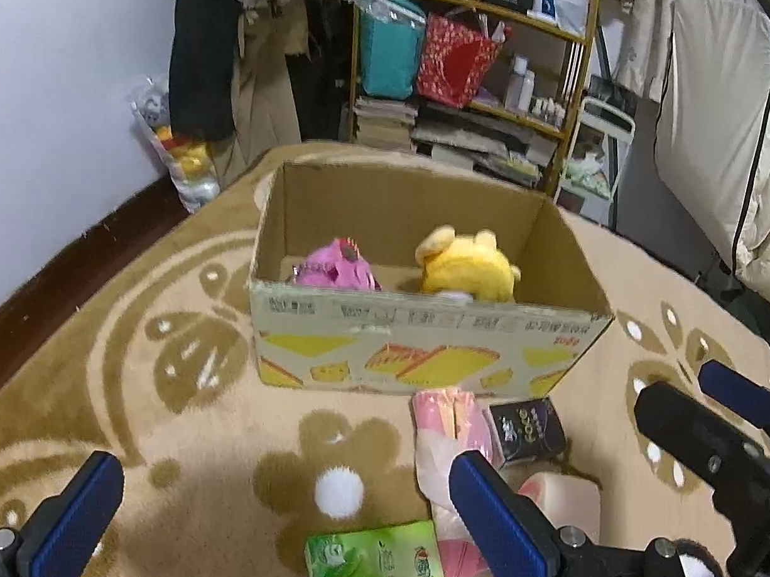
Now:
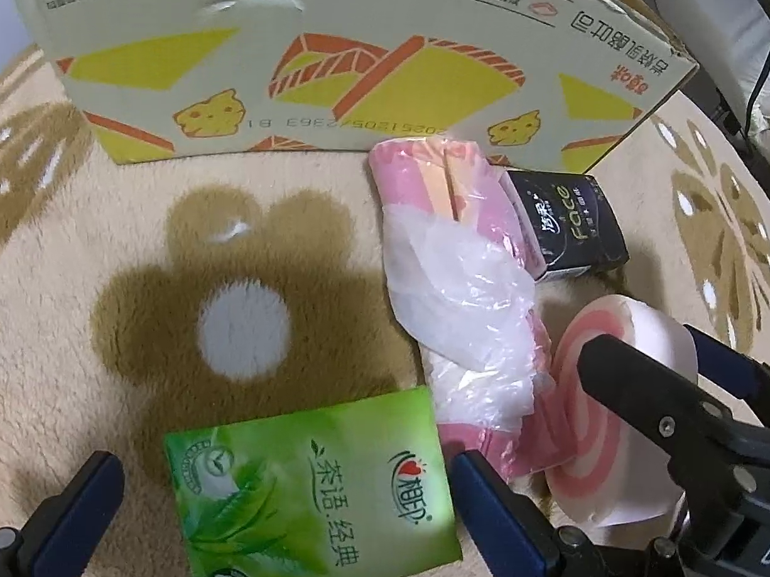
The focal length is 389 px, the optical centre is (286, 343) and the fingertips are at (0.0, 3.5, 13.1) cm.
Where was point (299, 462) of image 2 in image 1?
[373, 550]
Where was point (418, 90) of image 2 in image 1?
[442, 367]
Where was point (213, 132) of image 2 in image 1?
[329, 379]
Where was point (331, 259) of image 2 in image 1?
[387, 458]
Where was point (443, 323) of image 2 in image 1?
[443, 490]
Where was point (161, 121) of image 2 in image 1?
[303, 370]
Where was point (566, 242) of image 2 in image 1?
[520, 444]
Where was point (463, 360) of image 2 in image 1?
[452, 508]
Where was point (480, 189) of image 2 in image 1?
[470, 421]
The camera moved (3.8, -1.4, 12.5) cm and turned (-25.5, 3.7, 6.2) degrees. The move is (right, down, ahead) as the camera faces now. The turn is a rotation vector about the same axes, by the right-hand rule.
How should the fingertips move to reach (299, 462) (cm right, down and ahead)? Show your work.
Same point in image 1: (373, 550)
Lens distortion: too large to triangulate
Depth ≈ 9.4 cm
Right of the camera = (x - centre x) · depth / focal length = (299 - 286) · 9.4 / 389 = 0.3 cm
Down from the camera = (y - centre y) · depth / focal length = (462 - 343) · 9.4 / 389 = 2.9 cm
From the fingertips = (right, down, depth) - fingertips = (0.3, 2.9, 9.4) - (0.0, 3.5, 13.1) = (0.3, -0.6, -3.7) cm
Would closing now pinch that exact spot? maybe
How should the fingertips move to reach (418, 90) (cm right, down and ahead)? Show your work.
Same point in image 1: (442, 367)
Lens distortion: too large to triangulate
Depth ≈ 11.2 cm
Right of the camera ≈ 4.7 cm
Down from the camera ≈ -9.1 cm
From the fingertips = (right, down, depth) - fingertips = (4.7, -9.1, 11.2) - (0.0, 3.5, 13.1) = (4.7, -12.6, -1.9) cm
Would closing now pinch that exact spot? no
